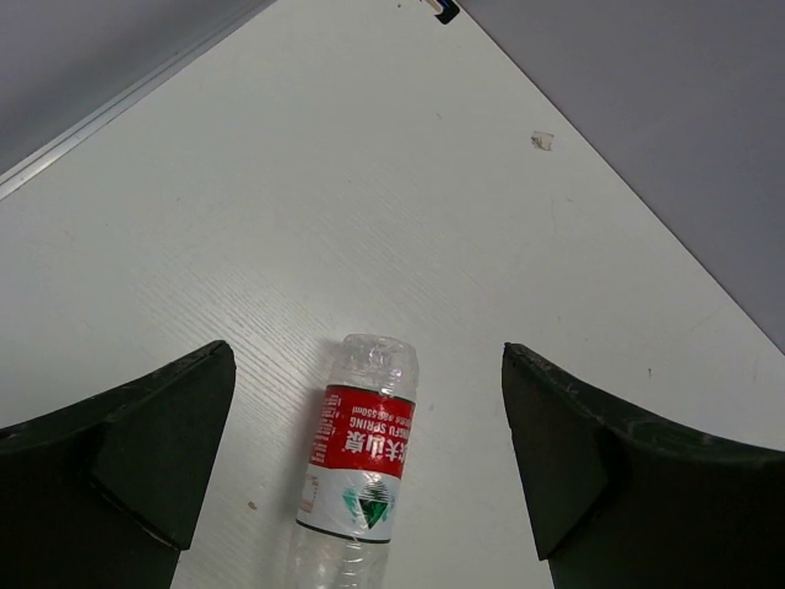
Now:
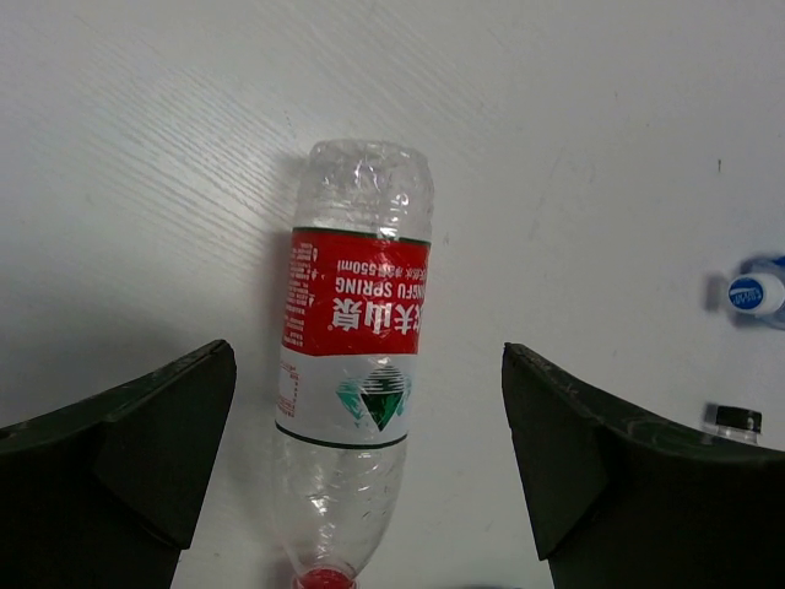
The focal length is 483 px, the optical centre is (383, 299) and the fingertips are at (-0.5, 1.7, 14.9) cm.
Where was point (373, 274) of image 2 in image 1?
[374, 417]
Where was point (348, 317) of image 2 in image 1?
[356, 443]
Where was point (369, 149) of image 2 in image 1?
[380, 341]
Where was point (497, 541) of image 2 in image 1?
out of view
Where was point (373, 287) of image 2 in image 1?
[373, 425]
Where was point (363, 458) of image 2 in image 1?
[355, 549]
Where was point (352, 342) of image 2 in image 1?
[356, 461]
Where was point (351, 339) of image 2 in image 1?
[356, 459]
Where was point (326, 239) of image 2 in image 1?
[347, 393]
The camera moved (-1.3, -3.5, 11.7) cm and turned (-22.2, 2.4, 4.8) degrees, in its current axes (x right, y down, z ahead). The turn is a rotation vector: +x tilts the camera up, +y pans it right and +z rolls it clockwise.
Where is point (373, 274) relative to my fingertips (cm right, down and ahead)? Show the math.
In image 1: (374, 417)
Lens distortion: small
With the camera's turn undone = (374, 417) rotated by (22.2, -2.4, -4.8) degrees = (356, 228)
Parallax in y = 228 - 274 = -46 px
Pixels from centre = 228 - 299 = -71 px
Depth = (focal length * move down - pixels from centre * move ahead) / parallax = (483 * (-3.5) - (-71) * 11.7) / (-46) = (-1690.5 - (-830.7)) / (-46) = -859.8 / (-46) = 18.7 cm
Right of the camera = (x - centre x) * depth / focal length = (373 - 383) * 18.7 / 483 = -0.4 cm
Down from the camera = (y - centre y) * depth / focal length = (274 - 299) * 18.7 / 483 = -1.0 cm
Offset = (right, down, depth) - fingertips = (-0.4, -1.0, 18.7) - (-0.5, 1.7, 14.9) = (0.1, -2.7, 3.8) cm
Between the fingers? no
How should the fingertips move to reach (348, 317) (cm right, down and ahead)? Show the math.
In image 1: (356, 443)
Lens distortion: small
With the camera's turn undone = (356, 443) rotated by (22.2, -2.4, -4.8) degrees = (341, 254)
Parallax in y = 254 - 317 = -63 px
Pixels from centre = 254 - 299 = -45 px
Depth = (focal length * move down - pixels from centre * move ahead) / parallax = (483 * (-3.5) - (-45) * 11.7) / (-63) = (-1690.5 - (-526.5)) / (-63) = -1164 / (-63) = 18.5 cm
Right of the camera = (x - centre x) * depth / focal length = (348 - 383) * 18.5 / 483 = -1.3 cm
Down from the camera = (y - centre y) * depth / focal length = (317 - 299) * 18.5 / 483 = 0.7 cm
Offset = (right, down, depth) - fingertips = (-1.3, 0.7, 18.5) - (-0.5, 1.7, 14.9) = (-0.8, -1.0, 3.6) cm
Between the fingers? no
